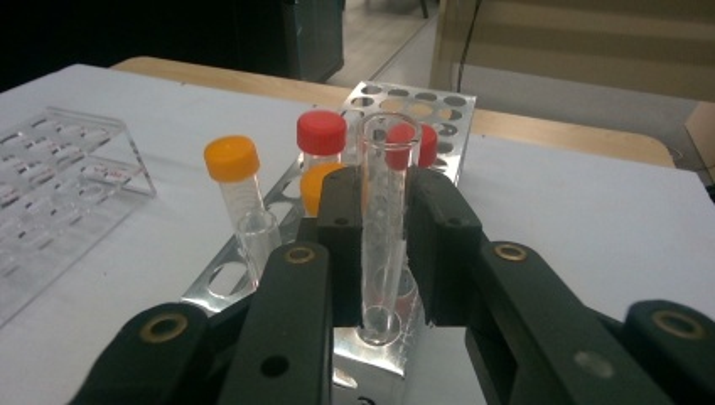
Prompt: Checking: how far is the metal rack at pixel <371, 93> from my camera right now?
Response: Depth: 31.1cm.

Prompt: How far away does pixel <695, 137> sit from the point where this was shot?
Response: Its depth is about 170.5cm.

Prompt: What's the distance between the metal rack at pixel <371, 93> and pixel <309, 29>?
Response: I get 154.8cm.

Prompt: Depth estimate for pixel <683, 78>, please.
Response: Estimated at 122.2cm.

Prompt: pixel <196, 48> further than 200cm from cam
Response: No.

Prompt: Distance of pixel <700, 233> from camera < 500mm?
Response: Yes.

